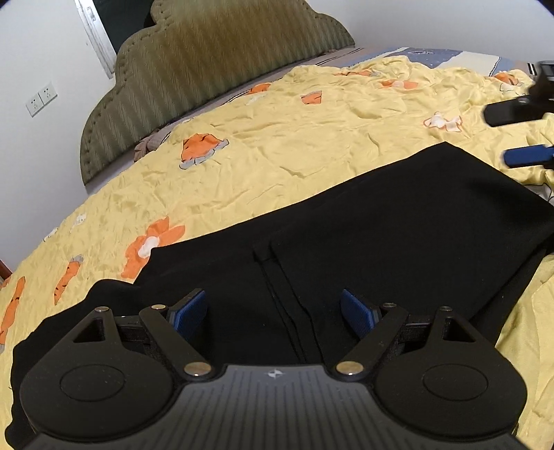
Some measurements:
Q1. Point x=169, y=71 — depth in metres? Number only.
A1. 1.067

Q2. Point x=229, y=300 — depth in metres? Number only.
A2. 0.169

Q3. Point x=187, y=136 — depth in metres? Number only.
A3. 0.617

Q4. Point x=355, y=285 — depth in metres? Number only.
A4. 0.146

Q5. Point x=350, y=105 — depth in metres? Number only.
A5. 0.397

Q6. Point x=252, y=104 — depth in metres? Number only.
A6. 0.621

